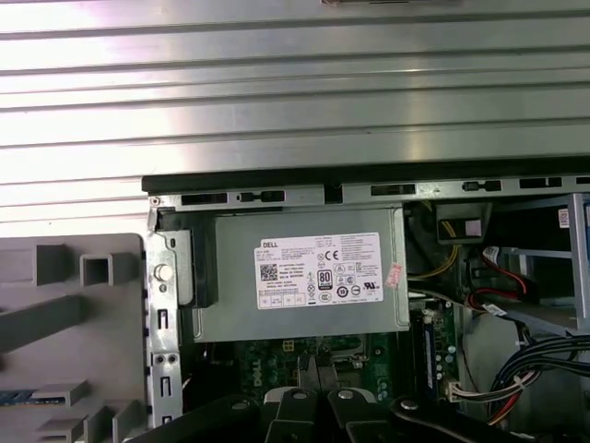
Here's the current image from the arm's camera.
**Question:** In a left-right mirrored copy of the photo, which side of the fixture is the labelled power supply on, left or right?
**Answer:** Left.

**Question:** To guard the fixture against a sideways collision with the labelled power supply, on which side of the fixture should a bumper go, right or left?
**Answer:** Right.

